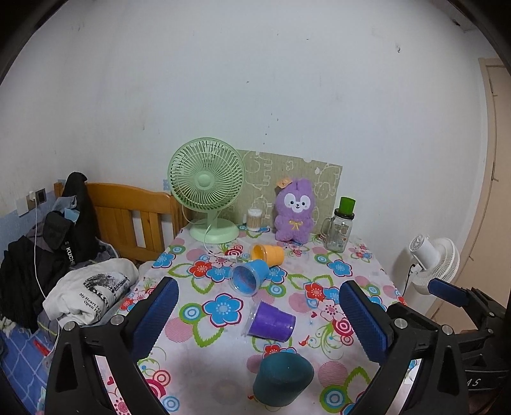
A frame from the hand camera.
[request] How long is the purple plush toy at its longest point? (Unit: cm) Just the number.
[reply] 21.7
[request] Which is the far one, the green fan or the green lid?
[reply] green lid
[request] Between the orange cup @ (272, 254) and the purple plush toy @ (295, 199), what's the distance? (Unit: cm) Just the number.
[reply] 24.3
